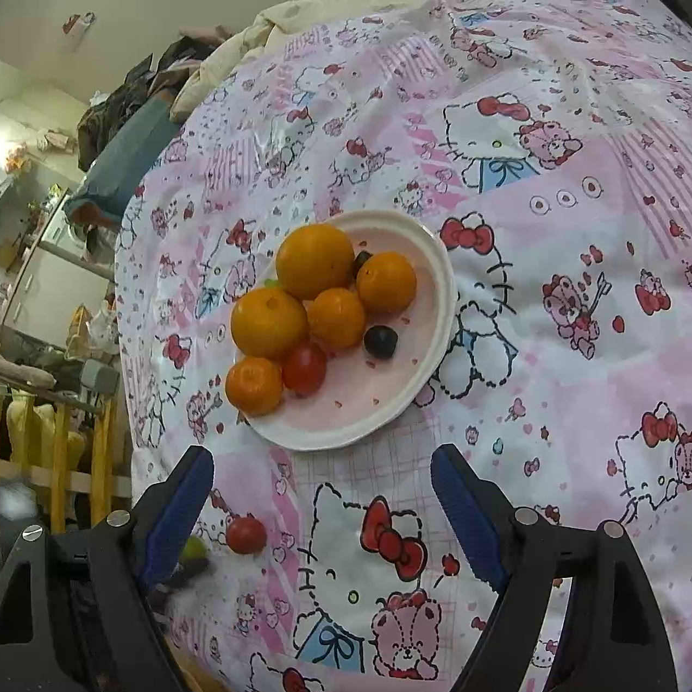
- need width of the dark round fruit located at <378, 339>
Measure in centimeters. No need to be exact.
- 2 centimeters
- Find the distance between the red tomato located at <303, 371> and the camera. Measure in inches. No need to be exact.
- 10 inches
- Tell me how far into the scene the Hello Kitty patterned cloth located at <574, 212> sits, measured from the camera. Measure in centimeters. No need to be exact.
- 15 centimeters
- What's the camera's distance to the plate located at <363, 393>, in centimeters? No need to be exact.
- 23 centimeters
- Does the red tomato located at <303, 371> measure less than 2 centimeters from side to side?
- No
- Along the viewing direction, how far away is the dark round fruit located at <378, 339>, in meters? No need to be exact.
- 0.22 meters
